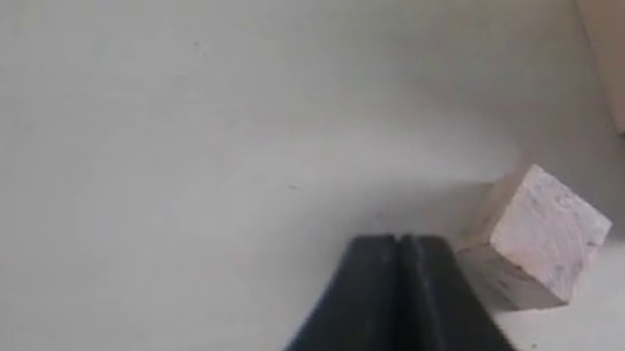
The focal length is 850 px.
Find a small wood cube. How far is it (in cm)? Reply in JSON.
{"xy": [530, 245], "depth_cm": 32.3}
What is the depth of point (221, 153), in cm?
33.8
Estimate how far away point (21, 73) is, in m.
0.325
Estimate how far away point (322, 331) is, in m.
0.089
